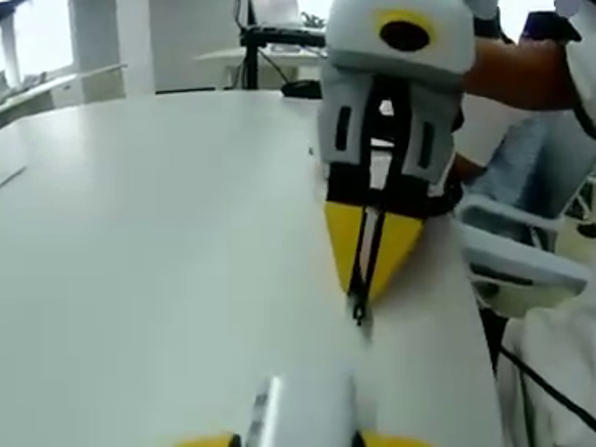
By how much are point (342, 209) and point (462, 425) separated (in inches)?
5.00

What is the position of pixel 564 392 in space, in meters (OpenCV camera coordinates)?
(0.219, 0.124, 0.186)

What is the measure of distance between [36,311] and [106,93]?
401.3 centimetres

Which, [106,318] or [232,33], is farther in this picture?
[232,33]

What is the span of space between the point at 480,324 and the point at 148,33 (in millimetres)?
4862

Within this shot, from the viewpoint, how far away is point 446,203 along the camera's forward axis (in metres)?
0.29

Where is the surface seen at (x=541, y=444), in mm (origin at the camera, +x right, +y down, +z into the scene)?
(193, 160, 170)

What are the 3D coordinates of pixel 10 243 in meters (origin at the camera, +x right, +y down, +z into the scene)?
(-0.272, 0.006, 0.239)

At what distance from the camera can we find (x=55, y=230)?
0.26m

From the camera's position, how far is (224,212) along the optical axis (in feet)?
0.90

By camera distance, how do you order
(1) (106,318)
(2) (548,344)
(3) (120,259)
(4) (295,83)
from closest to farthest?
(1) (106,318)
(3) (120,259)
(2) (548,344)
(4) (295,83)

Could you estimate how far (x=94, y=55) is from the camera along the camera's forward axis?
3.36 meters

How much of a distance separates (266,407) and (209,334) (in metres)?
0.08

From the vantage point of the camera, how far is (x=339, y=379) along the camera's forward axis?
11.2 centimetres

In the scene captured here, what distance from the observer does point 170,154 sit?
0.40 meters

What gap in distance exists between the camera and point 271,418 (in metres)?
0.10

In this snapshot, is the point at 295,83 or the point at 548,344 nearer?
the point at 548,344

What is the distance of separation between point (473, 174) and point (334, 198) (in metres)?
0.70

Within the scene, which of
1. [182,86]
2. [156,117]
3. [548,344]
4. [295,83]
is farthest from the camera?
[182,86]

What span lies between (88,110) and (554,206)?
1213 millimetres

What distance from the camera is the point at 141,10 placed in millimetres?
3456

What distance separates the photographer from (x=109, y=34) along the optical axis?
10.553 ft
